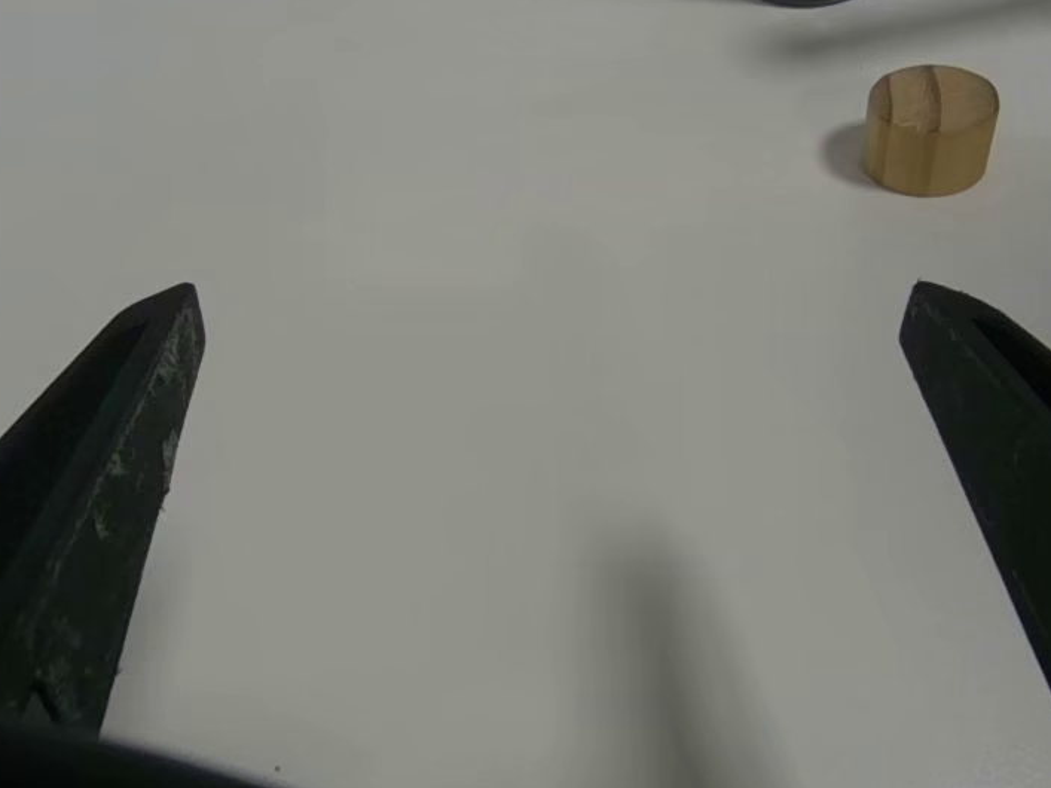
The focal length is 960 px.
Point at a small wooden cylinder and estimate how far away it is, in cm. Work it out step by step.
Location: (932, 131)
Edges: (919, 196), (940, 65)
Size in the image = sqrt((940 - 919)^2 + (196 - 65)^2) = 133 px
True size ≈ 3.6 cm
Distance = focal length * true size / size in the image = 960 * 3.6 / 133 = 26.0 cm
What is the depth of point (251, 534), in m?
0.219
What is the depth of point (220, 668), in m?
0.198
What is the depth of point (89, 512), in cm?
8.1
